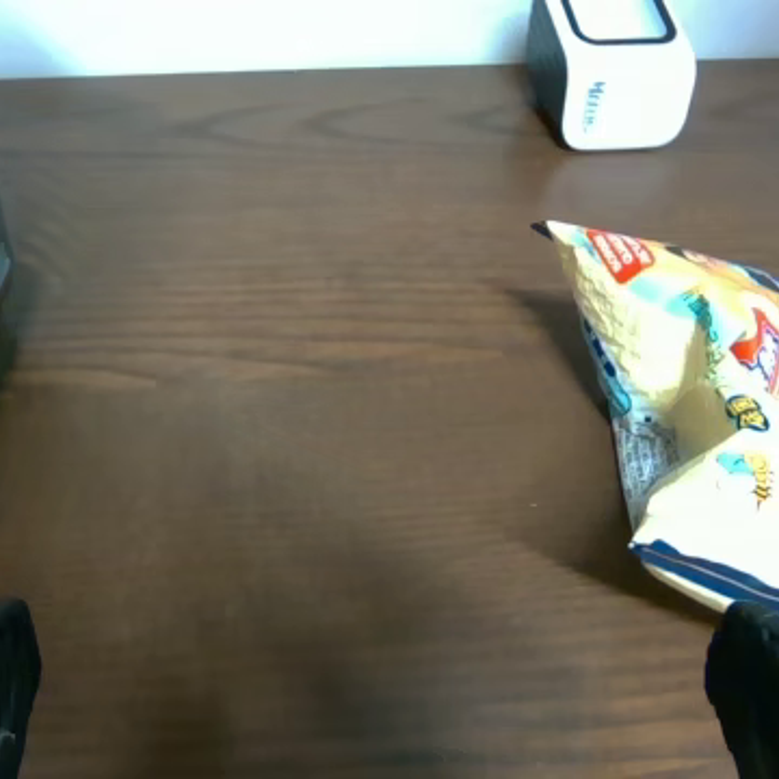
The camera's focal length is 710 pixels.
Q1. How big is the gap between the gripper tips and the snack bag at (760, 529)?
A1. roughly 13.5 cm

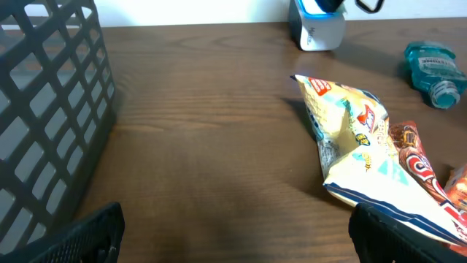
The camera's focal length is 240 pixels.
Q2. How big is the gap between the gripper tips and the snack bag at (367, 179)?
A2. roughly 13.5 cm

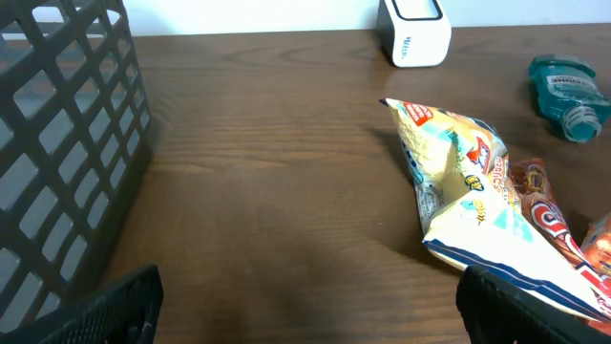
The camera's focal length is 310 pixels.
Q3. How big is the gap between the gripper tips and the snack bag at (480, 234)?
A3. roughly 13.5 cm

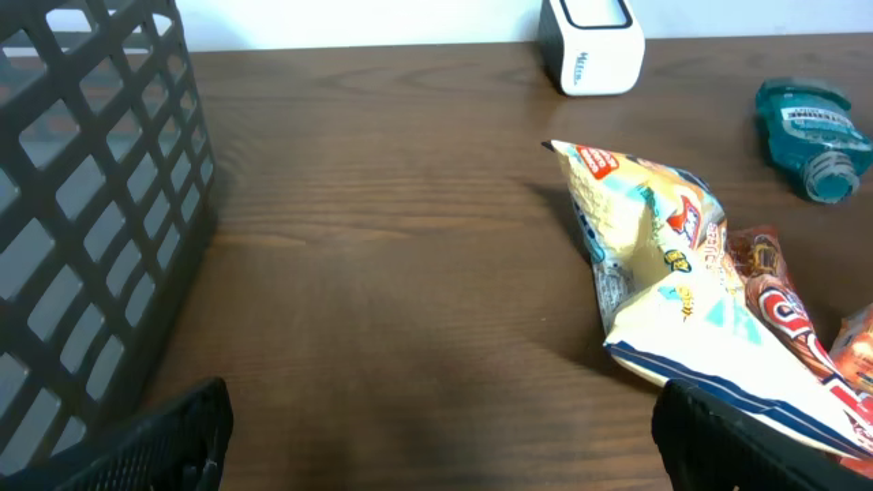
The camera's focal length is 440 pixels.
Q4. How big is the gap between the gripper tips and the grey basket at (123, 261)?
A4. roughly 18.2 cm

